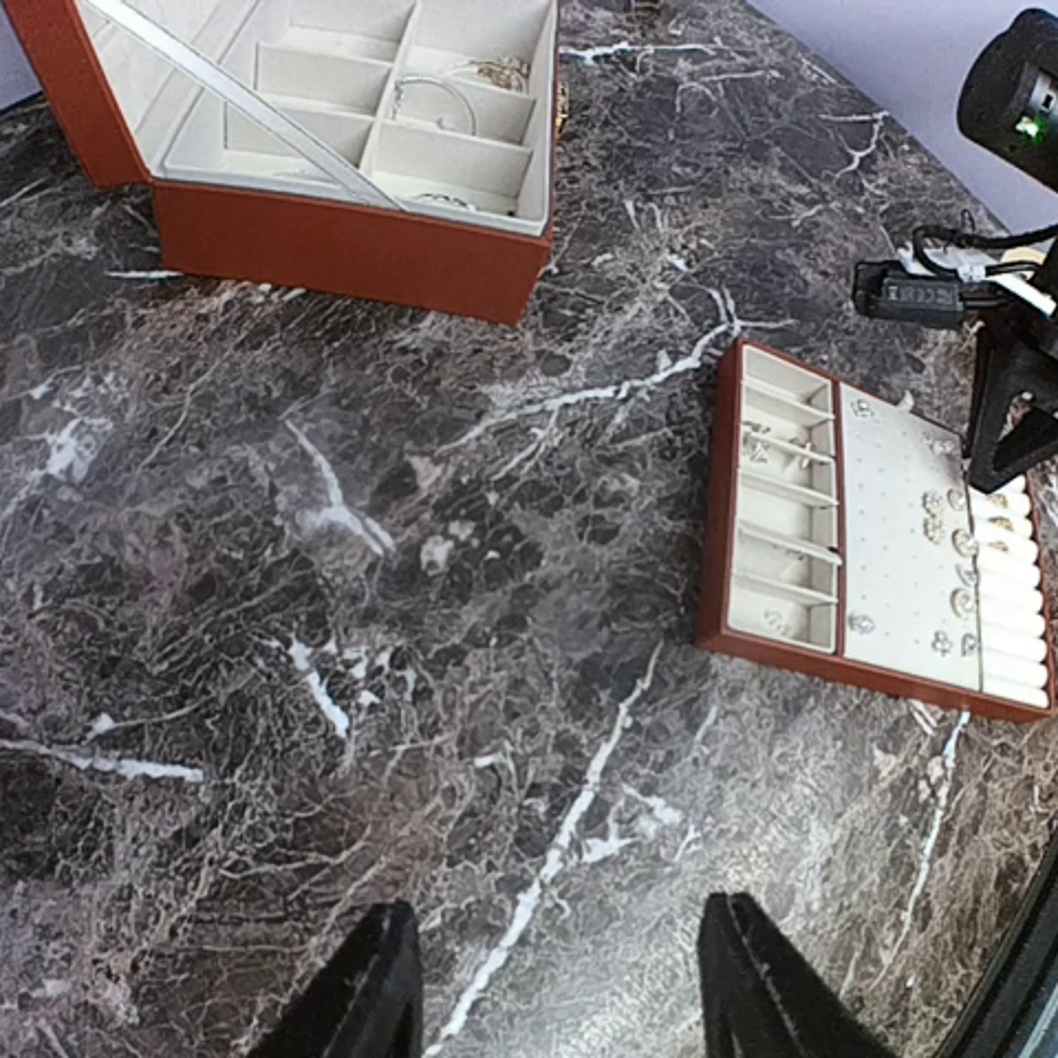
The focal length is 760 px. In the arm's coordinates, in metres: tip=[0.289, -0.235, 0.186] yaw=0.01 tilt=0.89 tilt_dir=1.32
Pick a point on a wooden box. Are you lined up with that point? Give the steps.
Wooden box: pixel (311, 155)
Going straight down, the gripper lands at: (411, 888)
Error right in the image ~ -0.066 m
Error up in the image ~ 0.249 m
Image right, in the arm's axes = (cos(yaw), sin(yaw)) = (cos(0.01), sin(0.01)) = (1.000, 0.010)
Image up, in the arm's axes = (-sin(yaw), cos(yaw)) = (-0.010, 1.000)
Move = error right * image right + error up * image up = -0.066 * (1.000, 0.010) + 0.249 * (-0.010, 1.000) = (-0.068, 0.248) m
Target = tip + move = (0.289, -0.235) + (-0.068, 0.248) = (0.221, 0.013) m
Length of the move = sqrt((-0.068)**2 + 0.248**2) = 0.257 m
Lined up (within 0.02 m)? 0.257 >= 0.02, so no
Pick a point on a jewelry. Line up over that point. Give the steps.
Jewelry: pixel (411, 78)
Going straight down, the gripper lands at: (411, 888)
Error right in the image ~ -0.035 m
Error up in the image ~ 0.387 m
Image right, in the arm's axes = (cos(yaw), sin(yaw)) = (cos(0.01), sin(0.01)) = (1.000, 0.010)
Image up, in the arm's axes = (-sin(yaw), cos(yaw)) = (-0.010, 1.000)
Move = error right * image right + error up * image up = -0.035 * (1.000, 0.010) + 0.387 * (-0.010, 1.000) = (-0.039, 0.387) m
Target = tip + move = (0.289, -0.235) + (-0.039, 0.387) = (0.250, 0.152) m
Length of the move = sqrt((-0.039)**2 + 0.387**2) = 0.389 m
Lined up to begin with (within 0.02 m)? 0.389 >= 0.02, so no
